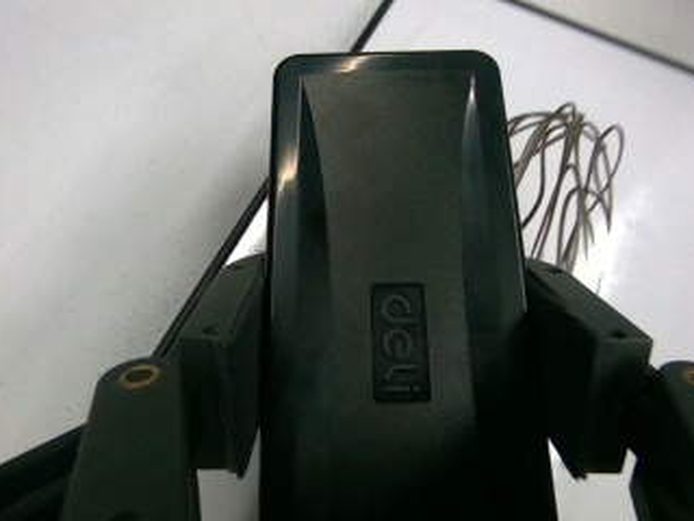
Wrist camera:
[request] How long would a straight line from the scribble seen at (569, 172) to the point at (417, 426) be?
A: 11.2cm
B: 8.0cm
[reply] A
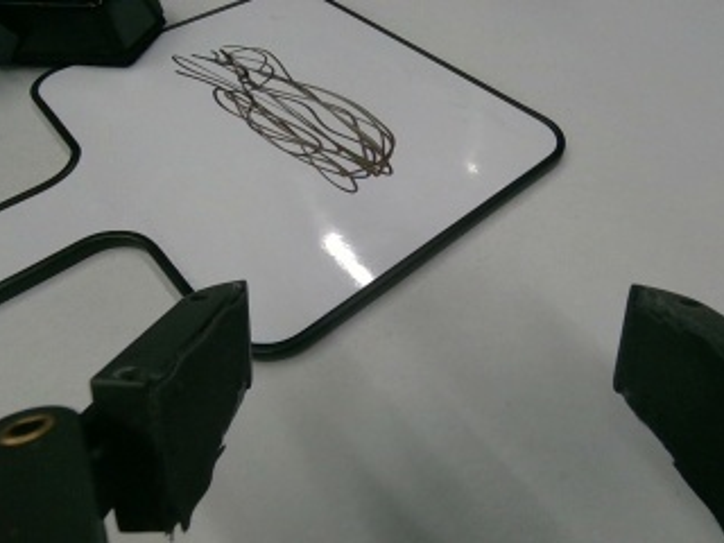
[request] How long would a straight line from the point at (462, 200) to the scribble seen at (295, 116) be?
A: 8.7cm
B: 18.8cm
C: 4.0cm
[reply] A
